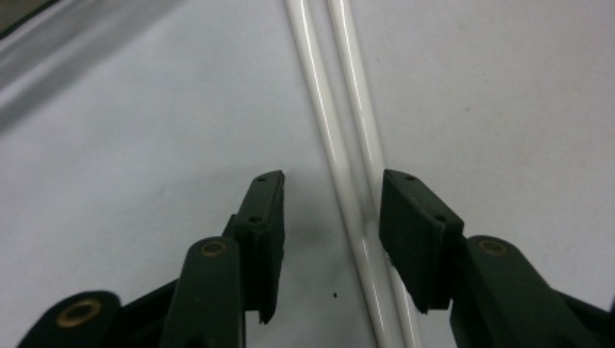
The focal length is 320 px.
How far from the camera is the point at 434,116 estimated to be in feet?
0.387

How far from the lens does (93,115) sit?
4.18 inches

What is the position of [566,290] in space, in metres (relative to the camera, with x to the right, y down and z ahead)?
(0.103, 0.046, 0.123)

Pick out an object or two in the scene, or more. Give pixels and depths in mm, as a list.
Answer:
- white chopsticks (331, 132): 113 mm
- counter (147, 145): 108 mm

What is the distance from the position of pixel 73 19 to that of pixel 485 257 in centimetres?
14.1

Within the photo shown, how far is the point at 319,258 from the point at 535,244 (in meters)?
0.085

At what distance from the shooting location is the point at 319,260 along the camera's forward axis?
0.373 feet

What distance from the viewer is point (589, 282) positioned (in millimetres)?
123

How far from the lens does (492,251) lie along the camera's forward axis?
65mm

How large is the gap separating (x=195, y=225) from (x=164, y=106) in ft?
0.140

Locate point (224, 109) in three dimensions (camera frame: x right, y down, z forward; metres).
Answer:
(-0.029, -0.023, 0.110)

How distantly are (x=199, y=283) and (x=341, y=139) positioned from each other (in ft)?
0.240

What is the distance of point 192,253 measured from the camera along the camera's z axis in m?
0.064

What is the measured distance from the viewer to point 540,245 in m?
0.122

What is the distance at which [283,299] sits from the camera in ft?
0.368
